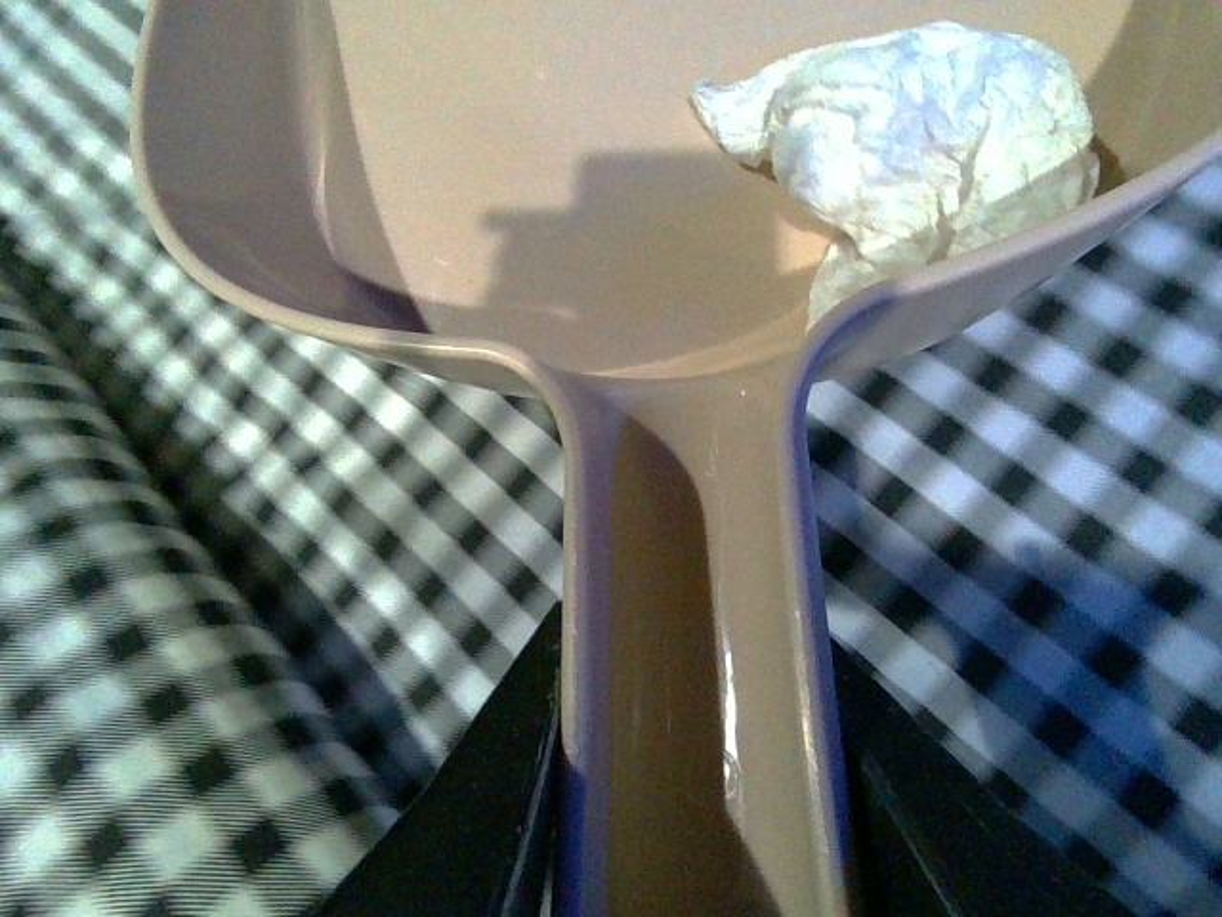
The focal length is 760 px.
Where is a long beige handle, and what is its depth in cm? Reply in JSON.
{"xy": [701, 744], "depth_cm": 8.5}
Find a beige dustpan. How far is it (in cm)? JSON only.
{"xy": [482, 195], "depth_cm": 18.6}
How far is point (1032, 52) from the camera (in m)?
0.146
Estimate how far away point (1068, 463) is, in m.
0.184
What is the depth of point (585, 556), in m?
0.085
